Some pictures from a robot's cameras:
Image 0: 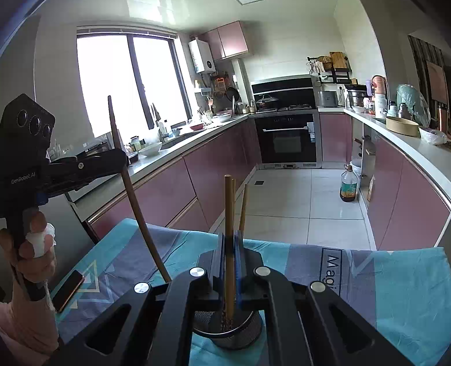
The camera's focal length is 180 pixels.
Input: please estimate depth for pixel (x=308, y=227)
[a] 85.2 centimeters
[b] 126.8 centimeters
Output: b
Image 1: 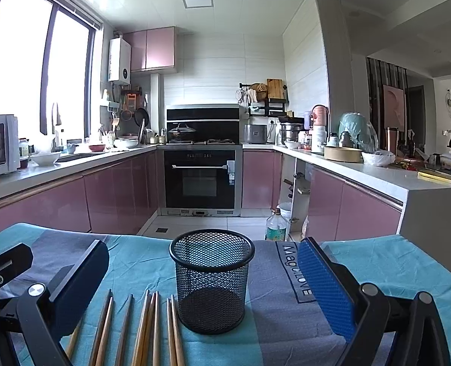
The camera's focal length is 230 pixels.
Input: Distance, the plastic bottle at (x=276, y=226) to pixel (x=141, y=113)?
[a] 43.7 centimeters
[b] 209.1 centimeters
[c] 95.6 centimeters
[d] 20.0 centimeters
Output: b
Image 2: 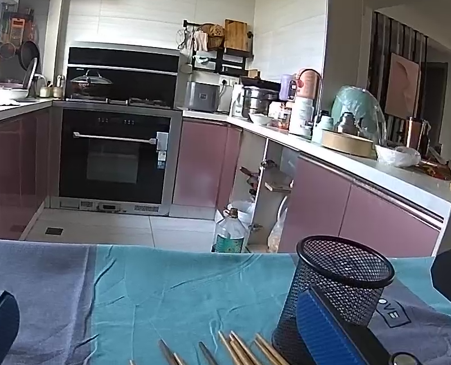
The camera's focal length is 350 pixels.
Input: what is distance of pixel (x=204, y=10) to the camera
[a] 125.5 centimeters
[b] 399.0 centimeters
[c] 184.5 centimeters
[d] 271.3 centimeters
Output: d
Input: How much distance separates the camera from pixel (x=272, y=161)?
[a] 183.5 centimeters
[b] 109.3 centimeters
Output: a
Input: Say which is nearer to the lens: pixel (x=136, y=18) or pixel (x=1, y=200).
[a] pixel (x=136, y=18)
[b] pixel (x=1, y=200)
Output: b
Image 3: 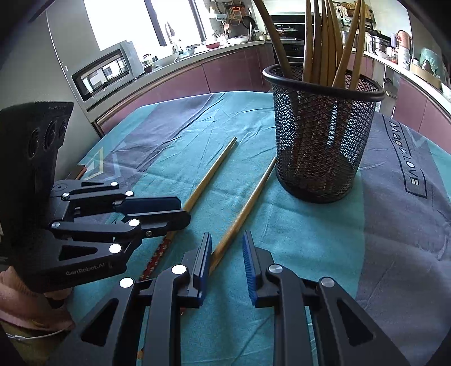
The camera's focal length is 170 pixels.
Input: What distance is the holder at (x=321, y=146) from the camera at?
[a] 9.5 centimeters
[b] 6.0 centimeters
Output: a
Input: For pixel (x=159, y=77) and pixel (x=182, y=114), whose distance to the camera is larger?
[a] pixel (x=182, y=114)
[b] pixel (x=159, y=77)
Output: b
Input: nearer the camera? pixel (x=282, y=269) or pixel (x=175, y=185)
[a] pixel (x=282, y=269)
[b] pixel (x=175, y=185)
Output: a
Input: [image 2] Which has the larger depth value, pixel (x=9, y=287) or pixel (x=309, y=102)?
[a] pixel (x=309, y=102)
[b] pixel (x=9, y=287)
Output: a
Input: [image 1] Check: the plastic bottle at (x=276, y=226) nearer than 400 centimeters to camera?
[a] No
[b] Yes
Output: b
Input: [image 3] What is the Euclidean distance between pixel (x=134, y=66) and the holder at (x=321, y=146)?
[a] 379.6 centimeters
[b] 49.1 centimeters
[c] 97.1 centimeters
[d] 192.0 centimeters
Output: c
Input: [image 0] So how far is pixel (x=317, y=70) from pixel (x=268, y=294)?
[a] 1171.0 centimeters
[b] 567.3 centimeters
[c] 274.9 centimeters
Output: c
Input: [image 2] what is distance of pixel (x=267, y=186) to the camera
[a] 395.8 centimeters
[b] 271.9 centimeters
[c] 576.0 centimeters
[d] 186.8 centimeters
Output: d
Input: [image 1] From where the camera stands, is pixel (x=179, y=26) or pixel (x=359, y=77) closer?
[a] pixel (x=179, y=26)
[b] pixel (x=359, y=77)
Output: a
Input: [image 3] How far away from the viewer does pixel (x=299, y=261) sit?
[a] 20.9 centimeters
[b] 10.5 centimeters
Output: b
